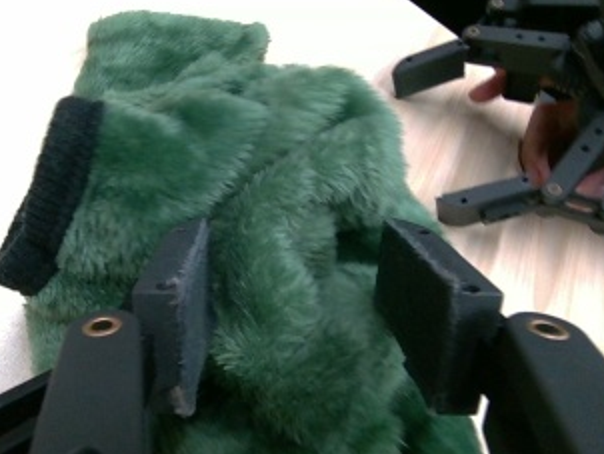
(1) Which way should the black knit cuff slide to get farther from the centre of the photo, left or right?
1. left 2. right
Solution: 1
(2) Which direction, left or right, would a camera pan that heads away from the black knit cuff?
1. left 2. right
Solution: 2
